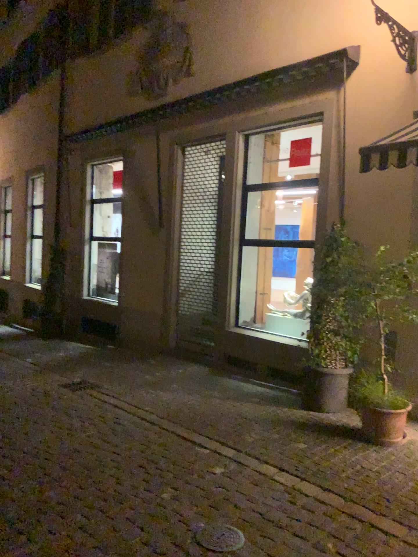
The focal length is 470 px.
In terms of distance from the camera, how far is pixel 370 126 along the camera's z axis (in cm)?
419

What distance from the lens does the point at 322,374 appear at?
4.67m

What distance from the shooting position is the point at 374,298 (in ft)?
14.6

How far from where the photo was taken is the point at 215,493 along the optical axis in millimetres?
3412

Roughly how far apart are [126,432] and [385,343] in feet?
8.75

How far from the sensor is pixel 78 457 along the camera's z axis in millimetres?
3928

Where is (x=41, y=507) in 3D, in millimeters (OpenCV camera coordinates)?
(-1112, 1565, 3102)

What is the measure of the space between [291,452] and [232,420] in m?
0.85

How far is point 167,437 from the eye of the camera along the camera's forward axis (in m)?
4.45

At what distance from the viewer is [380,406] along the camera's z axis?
4.20 m

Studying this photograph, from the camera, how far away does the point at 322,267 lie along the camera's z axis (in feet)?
15.4

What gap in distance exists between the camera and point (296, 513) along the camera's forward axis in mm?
3188

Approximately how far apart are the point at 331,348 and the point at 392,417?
32.5 inches

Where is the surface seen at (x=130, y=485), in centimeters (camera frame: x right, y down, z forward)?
(-58, 160, 349)

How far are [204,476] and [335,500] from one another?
3.28 feet

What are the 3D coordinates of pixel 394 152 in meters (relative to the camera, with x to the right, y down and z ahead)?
(1.57, -1.02, 3.94)
